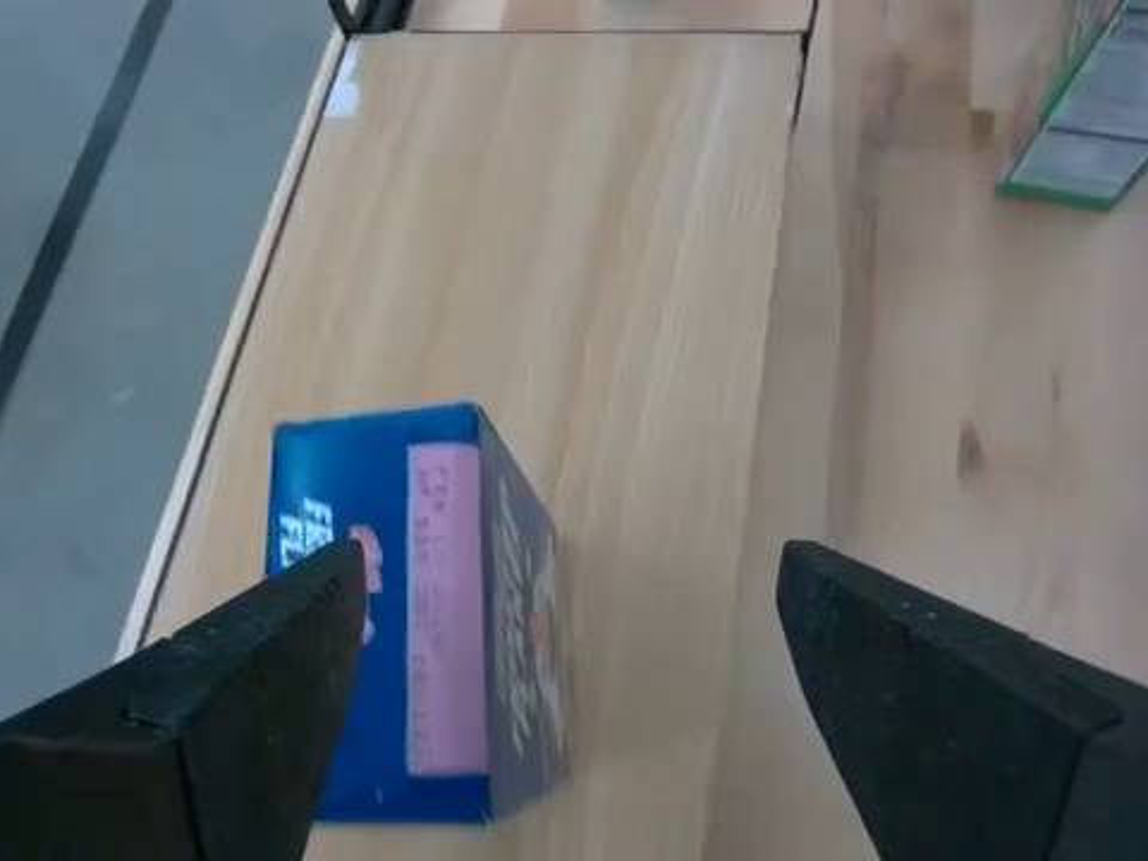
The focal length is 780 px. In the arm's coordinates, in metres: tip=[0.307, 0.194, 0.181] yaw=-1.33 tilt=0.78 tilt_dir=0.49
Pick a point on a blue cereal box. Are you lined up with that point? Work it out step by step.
Blue cereal box: pixel (414, 608)
Spot straight below the gripper: (650, 674)
Offset right in the picture ≈ -0.029 m
Offset up in the picture ≈ -0.001 m
Picture right, in the arm's axes = (cos(yaw), sin(yaw)) = (cos(-1.33), sin(-1.33)) = (0.238, -0.971)
Picture up, in the arm's axes = (-sin(yaw), cos(yaw)) = (0.971, 0.238)
Move = offset right × picture right + offset up × picture up = -0.029 × (0.238, -0.971) + (-0.001) × (0.971, 0.238) = (-0.008, 0.028) m
Target = tip + move = (0.307, 0.194) + (-0.008, 0.028) = (0.299, 0.222) m
Length of the move = √((-0.008)² + 0.028²) = 0.029 m
Lined up (within 0.02 m)? 0.029 ≥ 0.02, so no
